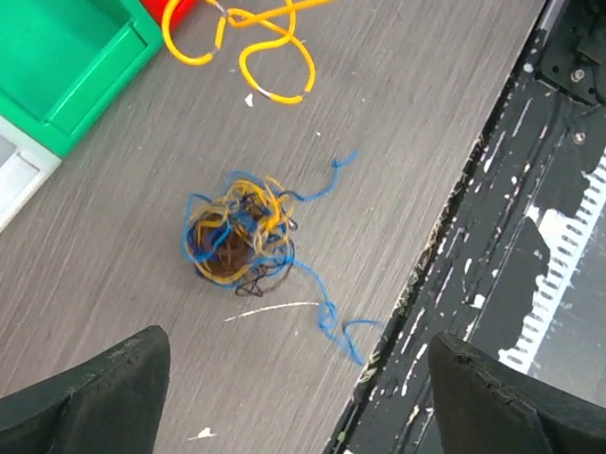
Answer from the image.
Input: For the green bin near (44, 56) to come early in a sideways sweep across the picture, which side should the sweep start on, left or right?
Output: Left.
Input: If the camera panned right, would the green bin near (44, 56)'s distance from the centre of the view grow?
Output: Yes.
